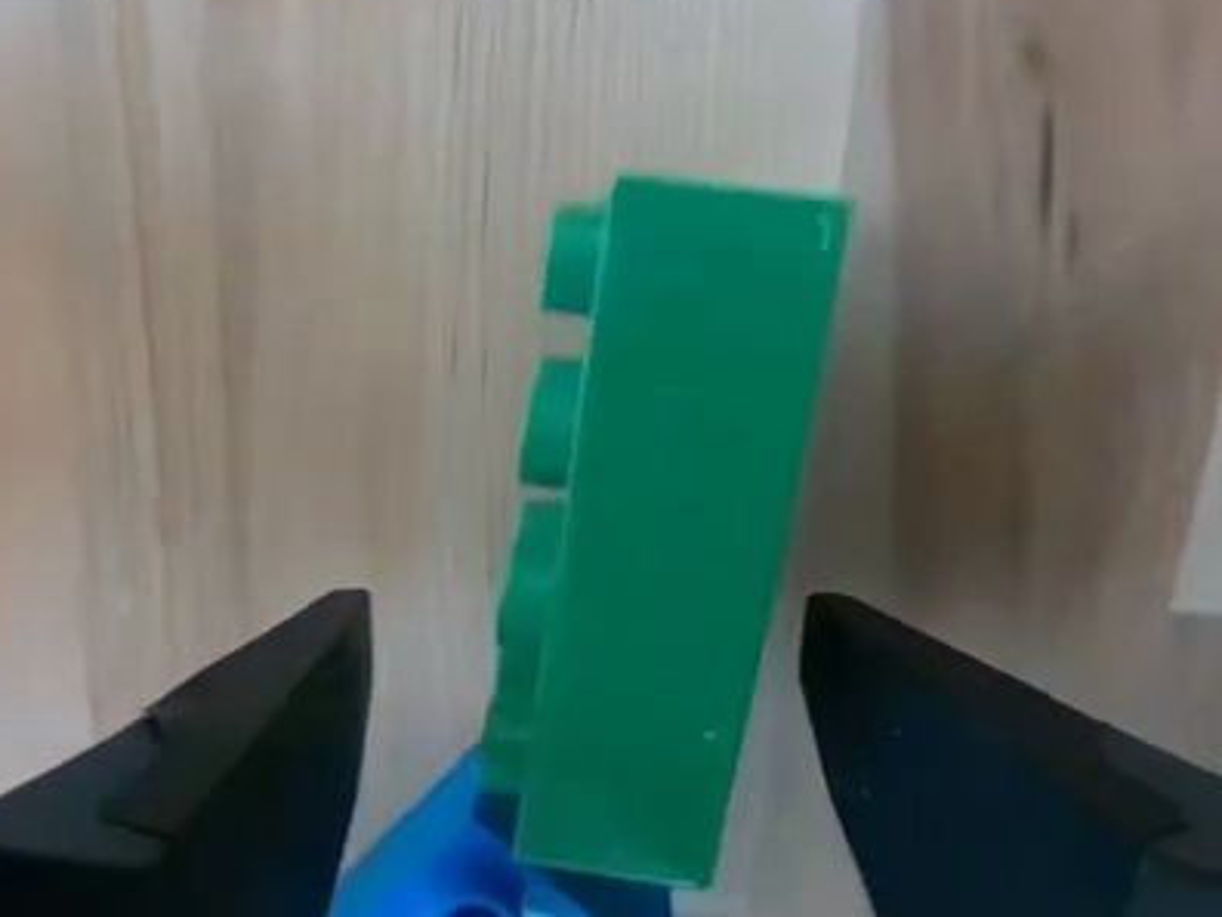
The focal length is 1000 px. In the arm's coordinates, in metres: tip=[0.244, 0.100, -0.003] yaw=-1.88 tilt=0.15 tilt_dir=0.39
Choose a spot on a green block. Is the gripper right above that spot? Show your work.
Green block: at (668, 523)
Where the gripper would land: (605, 643)
Offset right in the image ≈ 0.005 m
Offset up in the image ≈ 0.020 m
Image right, in the arm's axes = (cos(yaw), sin(yaw)) = (cos(-1.88), sin(-1.88)) = (-0.304, -0.953)
Image up, in the arm's axes = (-sin(yaw), cos(yaw)) = (0.953, -0.304)
Move = offset right × image right + offset up × image up = 0.005 × (-0.304, -0.953) + 0.020 × (0.953, -0.304) = (0.018, -0.011) m
Target = tip + move = (0.244, 0.100) + (0.018, -0.011) = (0.262, 0.089) m
Distance to move = √(0.018² + (-0.011)²) = 0.021 m
Lined up (within 0.02 m)? 0.021 ≥ 0.02, so no
